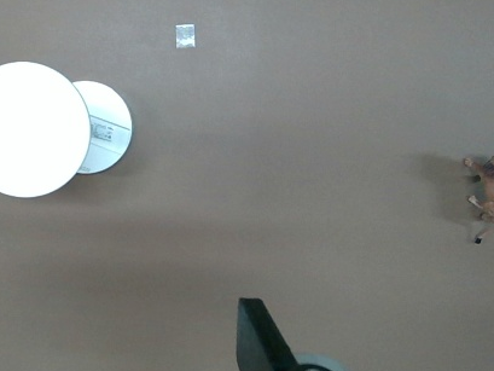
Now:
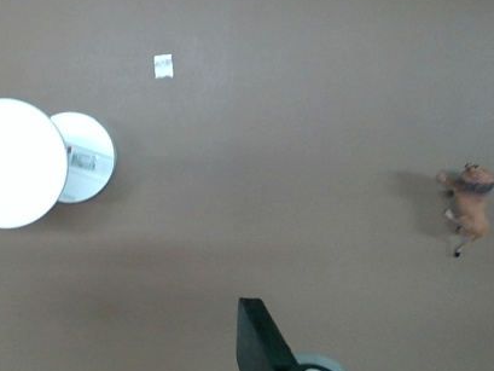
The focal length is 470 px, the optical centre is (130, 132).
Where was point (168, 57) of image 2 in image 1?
[190, 26]
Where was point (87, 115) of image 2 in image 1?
[104, 84]
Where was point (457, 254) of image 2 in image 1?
[478, 240]
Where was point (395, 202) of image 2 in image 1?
[418, 185]
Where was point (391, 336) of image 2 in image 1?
[405, 320]
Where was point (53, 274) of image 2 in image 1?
[64, 246]
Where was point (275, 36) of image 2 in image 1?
[304, 8]
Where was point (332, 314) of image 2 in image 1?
[347, 296]
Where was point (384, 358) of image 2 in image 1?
[396, 341]
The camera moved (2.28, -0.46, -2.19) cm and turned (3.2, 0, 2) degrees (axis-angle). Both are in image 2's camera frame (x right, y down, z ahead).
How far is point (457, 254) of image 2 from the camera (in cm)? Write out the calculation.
In image 1: (478, 240)
Lens distortion: small
Corrected for the turn = (478, 240) rotated by (-3.2, 0, -2) degrees = (487, 256)
Disparity in x = 487 - 457 = 30 px
Pixels from centre = 487 - 130 = 357 px
Depth = (focal length * move right - pixels from centre * move ahead) / disparity = (470 * 2.28 - 357 * (-2.19)) / 30 = (1071.6 - (-781.83)) / 30 = 1853.43 / 30 = 61.8 cm
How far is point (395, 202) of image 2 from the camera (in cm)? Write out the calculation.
In image 1: (418, 185)
Lens distortion: small
Corrected for the turn = (418, 185) rotated by (-3.2, 0, -2) degrees = (422, 202)
Disparity in x = 422 - 395 = 27 px
Pixels from centre = 422 - 130 = 292 px
Depth = (focal length * move right - pixels from centre * move ahead) / disparity = (470 * 2.28 - 292 * (-2.19)) / 27 = (1071.6 - (-639.48)) / 27 = 1711.08 / 27 = 63.4 cm
